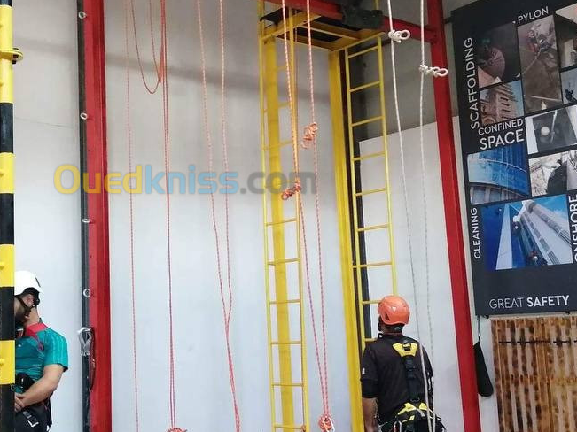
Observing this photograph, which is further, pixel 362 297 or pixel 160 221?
pixel 362 297

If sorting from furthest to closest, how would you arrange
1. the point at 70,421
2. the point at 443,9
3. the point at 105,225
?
the point at 443,9
the point at 70,421
the point at 105,225

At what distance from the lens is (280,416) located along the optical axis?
9989mm

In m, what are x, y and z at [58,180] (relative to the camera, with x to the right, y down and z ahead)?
(-2.29, -0.35, 8.21)

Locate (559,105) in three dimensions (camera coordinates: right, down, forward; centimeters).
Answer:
(275, -114, 902)

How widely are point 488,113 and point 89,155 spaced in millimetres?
4957

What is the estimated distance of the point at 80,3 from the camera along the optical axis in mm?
8535

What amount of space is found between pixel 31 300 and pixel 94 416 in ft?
5.69

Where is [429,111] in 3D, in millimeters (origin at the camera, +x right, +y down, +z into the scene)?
(1697, -1274, 10550)

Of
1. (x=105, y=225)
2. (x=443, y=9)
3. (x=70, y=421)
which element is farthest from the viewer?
(x=443, y=9)

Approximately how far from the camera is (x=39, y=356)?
482 centimetres

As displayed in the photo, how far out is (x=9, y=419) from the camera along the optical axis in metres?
3.18

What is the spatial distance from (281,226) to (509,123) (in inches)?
106

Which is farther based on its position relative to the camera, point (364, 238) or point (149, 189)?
point (364, 238)

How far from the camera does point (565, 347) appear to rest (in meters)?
8.95

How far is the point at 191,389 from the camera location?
9201 millimetres

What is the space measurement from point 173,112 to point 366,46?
3.15 m

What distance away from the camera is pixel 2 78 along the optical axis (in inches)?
131

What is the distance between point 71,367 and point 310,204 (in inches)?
147

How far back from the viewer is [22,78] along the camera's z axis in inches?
318

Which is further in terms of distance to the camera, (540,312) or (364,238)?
(364,238)

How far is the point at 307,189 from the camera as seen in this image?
10.6 m

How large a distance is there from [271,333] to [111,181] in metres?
2.55
